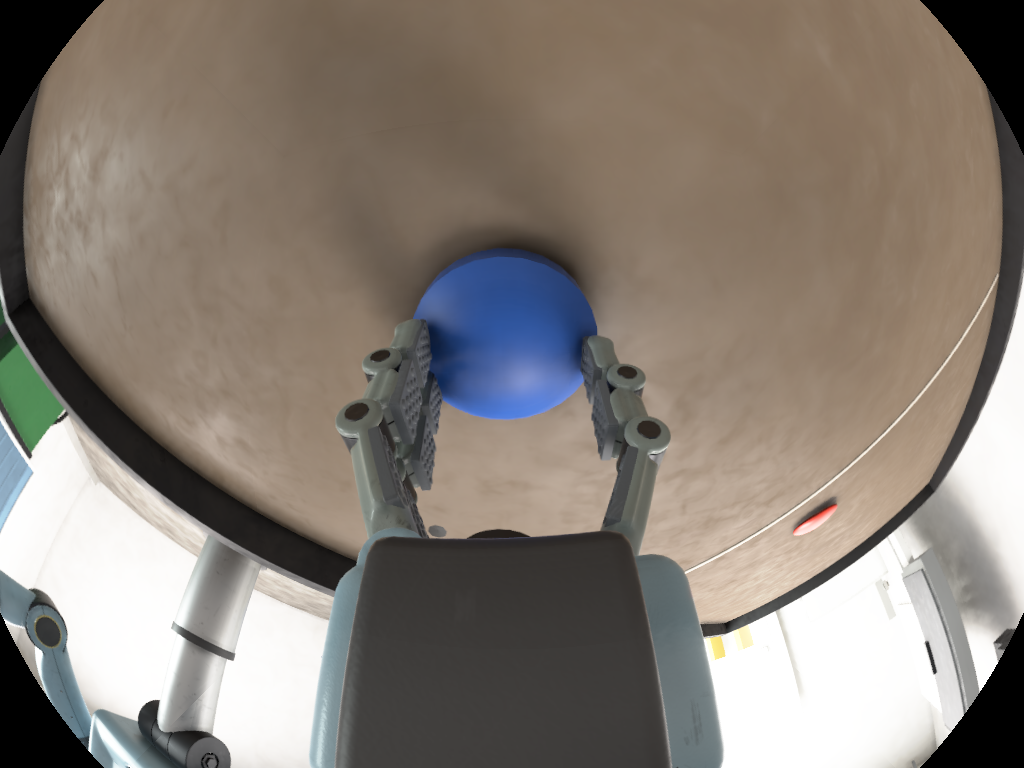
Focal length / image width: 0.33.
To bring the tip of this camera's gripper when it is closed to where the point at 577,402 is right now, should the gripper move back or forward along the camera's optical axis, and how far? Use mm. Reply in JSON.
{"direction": "forward", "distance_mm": 53}

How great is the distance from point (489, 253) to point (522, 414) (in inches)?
3.02

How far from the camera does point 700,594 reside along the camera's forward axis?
0.519 metres

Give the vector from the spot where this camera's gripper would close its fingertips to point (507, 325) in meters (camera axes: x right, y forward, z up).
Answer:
(0.000, -0.014, 0.015)

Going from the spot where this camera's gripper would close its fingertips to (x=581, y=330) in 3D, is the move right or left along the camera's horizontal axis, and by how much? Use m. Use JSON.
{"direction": "right", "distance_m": 0.032}

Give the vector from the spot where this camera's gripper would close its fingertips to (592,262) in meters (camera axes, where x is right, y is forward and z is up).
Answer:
(0.039, 0.002, 0.049)

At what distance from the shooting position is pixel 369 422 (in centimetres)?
8.7

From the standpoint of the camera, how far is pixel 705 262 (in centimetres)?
14.5

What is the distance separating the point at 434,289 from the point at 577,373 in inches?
2.95

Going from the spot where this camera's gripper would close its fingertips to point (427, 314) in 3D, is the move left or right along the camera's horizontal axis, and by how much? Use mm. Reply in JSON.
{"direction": "left", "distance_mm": 35}

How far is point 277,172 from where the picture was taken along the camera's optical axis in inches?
4.39

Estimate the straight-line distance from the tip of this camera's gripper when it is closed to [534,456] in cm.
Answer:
10.1

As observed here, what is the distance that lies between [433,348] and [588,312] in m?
0.070

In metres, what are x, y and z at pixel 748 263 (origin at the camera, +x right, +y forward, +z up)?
(0.128, 0.144, 0.065)

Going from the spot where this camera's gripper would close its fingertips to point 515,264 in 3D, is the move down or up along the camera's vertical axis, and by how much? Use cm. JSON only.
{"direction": "up", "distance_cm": 4.1}

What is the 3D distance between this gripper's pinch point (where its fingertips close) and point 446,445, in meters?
0.098

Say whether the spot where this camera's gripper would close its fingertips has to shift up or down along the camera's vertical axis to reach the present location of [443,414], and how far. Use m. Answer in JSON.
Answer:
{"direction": "down", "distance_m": 0.026}

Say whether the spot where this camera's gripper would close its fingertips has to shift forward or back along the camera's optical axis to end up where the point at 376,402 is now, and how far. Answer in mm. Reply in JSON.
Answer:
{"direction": "back", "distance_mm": 52}

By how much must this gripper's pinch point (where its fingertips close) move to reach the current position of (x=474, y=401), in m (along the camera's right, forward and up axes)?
(-0.016, 0.009, -0.016)

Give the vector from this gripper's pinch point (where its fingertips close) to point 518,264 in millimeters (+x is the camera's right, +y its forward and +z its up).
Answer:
(4, -14, 41)
